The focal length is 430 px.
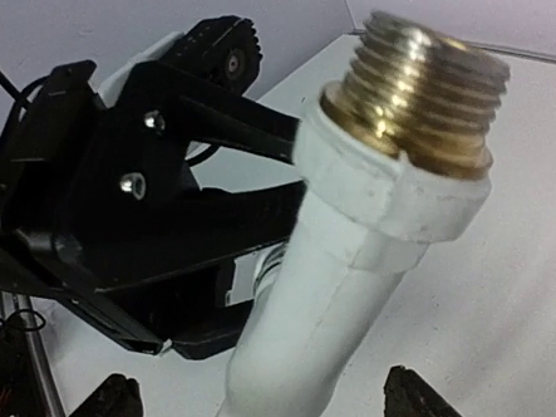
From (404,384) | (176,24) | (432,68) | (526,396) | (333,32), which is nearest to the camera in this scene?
(432,68)

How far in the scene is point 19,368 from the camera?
0.432 metres

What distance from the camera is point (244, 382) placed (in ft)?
0.274

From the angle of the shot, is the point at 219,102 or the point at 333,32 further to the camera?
the point at 333,32

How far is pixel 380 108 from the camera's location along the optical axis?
63 mm

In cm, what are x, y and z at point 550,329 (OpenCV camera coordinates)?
(20.3, 9.3, 27.3)

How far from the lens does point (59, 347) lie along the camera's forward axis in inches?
18.43

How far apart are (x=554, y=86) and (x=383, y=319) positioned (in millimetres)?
361

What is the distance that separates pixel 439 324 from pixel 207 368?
0.206 metres

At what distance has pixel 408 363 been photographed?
30.7 centimetres

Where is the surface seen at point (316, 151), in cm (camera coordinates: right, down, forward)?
(0.6, -0.9, 6.7)

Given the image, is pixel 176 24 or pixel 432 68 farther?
pixel 176 24

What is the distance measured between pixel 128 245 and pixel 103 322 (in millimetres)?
54

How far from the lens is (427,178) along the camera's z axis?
6.2cm

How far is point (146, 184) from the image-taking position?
0.110m

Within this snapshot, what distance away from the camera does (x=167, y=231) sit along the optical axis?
0.313ft

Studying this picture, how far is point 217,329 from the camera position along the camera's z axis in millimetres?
147

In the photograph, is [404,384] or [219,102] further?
[219,102]

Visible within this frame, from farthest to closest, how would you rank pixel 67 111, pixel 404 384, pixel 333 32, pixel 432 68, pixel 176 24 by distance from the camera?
1. pixel 333 32
2. pixel 176 24
3. pixel 67 111
4. pixel 404 384
5. pixel 432 68

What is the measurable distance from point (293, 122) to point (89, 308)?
0.266ft

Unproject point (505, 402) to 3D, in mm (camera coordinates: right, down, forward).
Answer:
(158, 137, 254)

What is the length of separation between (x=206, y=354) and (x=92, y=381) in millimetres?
338
